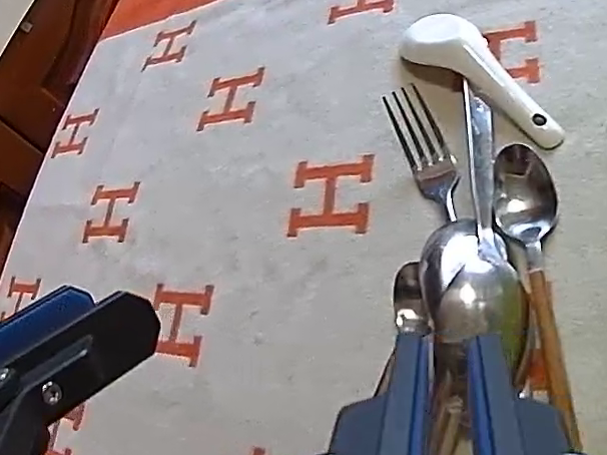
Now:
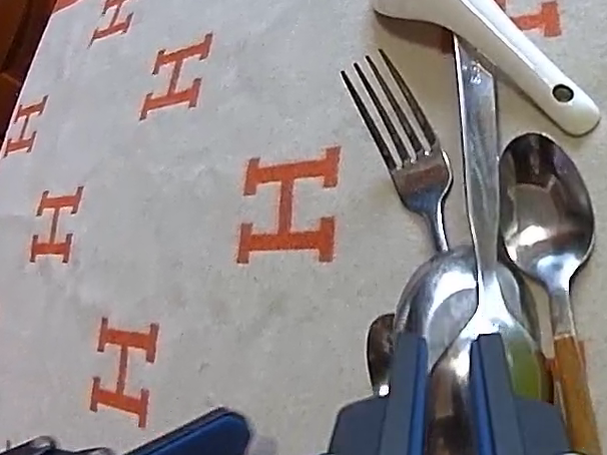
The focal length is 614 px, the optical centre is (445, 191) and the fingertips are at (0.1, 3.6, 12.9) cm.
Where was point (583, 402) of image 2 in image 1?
[550, 320]
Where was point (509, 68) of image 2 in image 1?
[502, 103]
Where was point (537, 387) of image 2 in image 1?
[518, 312]
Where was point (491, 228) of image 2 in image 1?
[487, 206]
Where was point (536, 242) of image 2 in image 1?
[517, 211]
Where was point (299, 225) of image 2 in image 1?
[340, 209]
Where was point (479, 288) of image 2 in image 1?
[478, 245]
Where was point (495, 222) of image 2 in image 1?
[489, 202]
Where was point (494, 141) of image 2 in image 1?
[490, 150]
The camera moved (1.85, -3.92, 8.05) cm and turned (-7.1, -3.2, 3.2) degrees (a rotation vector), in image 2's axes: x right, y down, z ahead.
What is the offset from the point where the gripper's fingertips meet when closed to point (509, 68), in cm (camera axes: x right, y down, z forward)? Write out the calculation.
In image 1: (502, 103)
Lens distortion: small
Without the rotation = (502, 103) rotated by (7.1, 3.2, -3.2) degrees = (531, 19)
Disparity in y = 19 - 68 = -49 px
Pixels from centre = 19 - 191 = -172 px
Depth = (focal length * move down - pixels from centre * move ahead) / disparity = (614 * (-3.92) - (-172) * 8.05) / (-49) = (-2406.88 - (-1384.6)) / (-49) = -1022.28 / (-49) = 20.9 cm
Right of the camera = (x - centre x) * depth / focal length = (509 - 445) * 20.9 / 614 = 2.2 cm
Down from the camera = (y - centre y) * depth / focal length = (68 - 191) * 20.9 / 614 = -4.2 cm
From the fingertips = (right, down, depth) - fingertips = (2.2, -4.2, 20.9) - (0.1, 3.6, 12.9) = (2.1, -7.8, 8.0) cm
Would closing now pinch that exact spot? no
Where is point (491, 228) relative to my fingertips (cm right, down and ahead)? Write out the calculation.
In image 1: (487, 206)
Lens distortion: small
Without the rotation = (487, 206) rotated by (7.1, 3.2, -3.2) degrees = (521, 126)
Disparity in y = 126 - 228 = -102 px
Pixels from centre = 126 - 191 = -65 px
Depth = (focal length * move down - pixels from centre * move ahead) / disparity = (614 * (-3.92) - (-65) * 8.05) / (-102) = (-2406.88 - (-523.25)) / (-102) = -1883.63 / (-102) = 18.5 cm
Right of the camera = (x - centre x) * depth / focal length = (491 - 445) * 18.5 / 614 = 1.4 cm
Down from the camera = (y - centre y) * depth / focal length = (228 - 191) * 18.5 / 614 = 1.1 cm
From the fingertips = (right, down, depth) - fingertips = (1.4, 1.1, 18.5) - (0.1, 3.6, 12.9) = (1.3, -2.5, 5.6) cm
Would closing now pinch that exact spot? no
